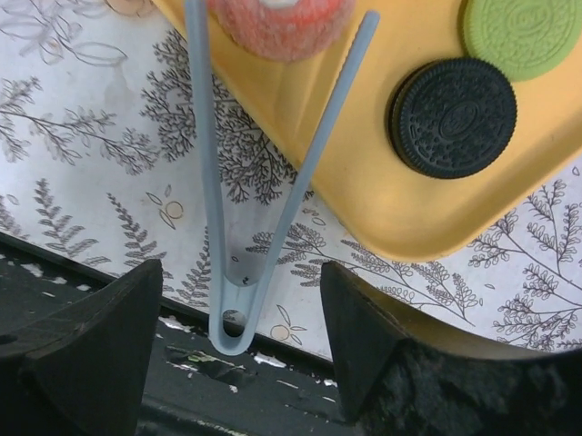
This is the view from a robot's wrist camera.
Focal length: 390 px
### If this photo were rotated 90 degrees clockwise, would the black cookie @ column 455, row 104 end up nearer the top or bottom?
bottom

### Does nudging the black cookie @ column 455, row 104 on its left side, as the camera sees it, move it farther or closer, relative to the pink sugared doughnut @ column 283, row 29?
farther

